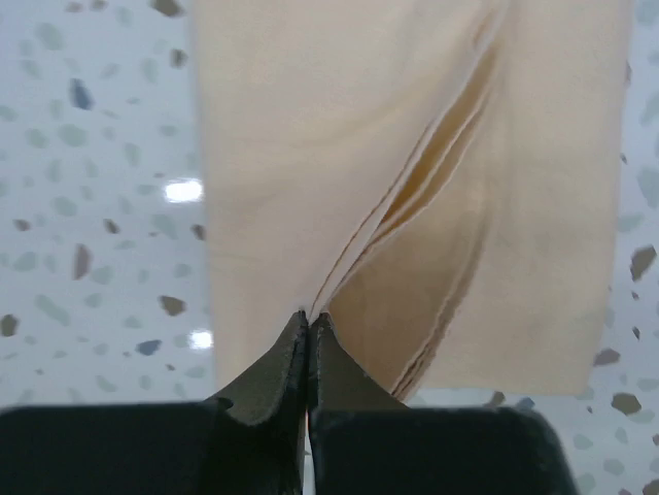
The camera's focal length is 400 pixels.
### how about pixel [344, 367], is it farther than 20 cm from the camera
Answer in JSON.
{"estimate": false}

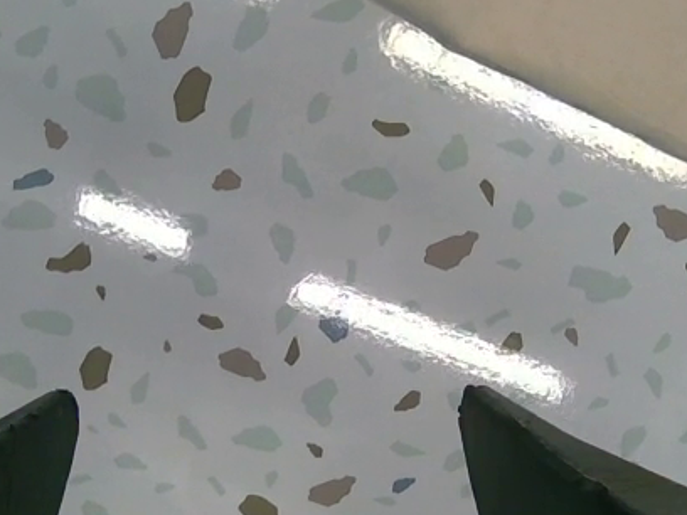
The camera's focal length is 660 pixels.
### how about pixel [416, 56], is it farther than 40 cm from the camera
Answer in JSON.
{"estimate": false}

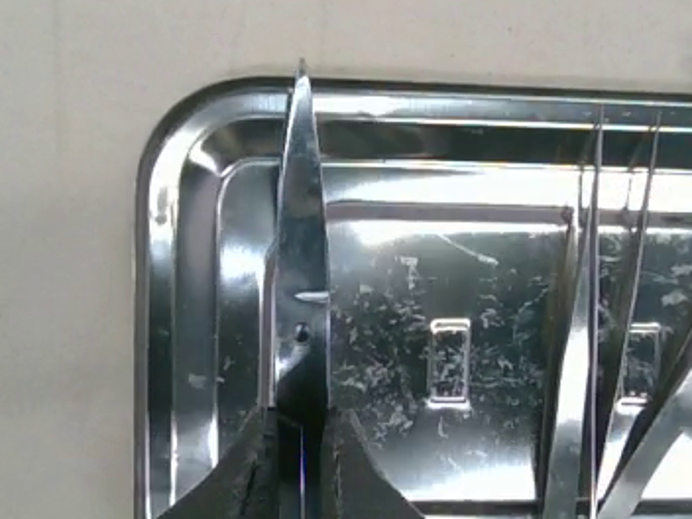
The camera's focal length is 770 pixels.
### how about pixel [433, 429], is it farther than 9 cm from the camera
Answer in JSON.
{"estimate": true}

